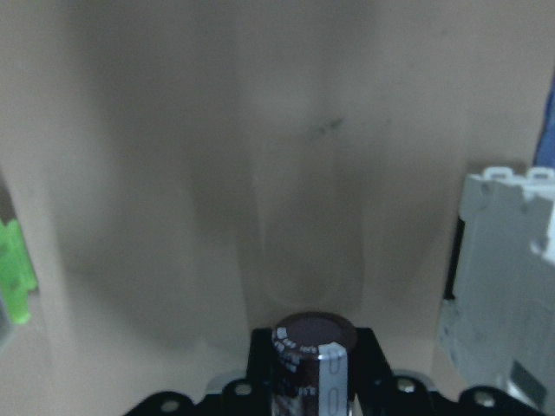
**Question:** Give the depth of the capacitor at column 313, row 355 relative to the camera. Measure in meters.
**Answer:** 0.126 meters

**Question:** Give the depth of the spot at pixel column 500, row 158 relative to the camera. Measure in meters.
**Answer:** 0.146 meters

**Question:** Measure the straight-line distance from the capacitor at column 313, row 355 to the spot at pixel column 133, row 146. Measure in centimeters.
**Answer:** 8.7 centimeters

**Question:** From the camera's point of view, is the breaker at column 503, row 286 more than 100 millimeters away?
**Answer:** yes

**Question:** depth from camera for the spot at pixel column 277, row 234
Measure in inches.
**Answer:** 5.6 inches

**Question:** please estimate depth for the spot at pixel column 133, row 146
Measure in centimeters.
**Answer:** 12.7 centimeters

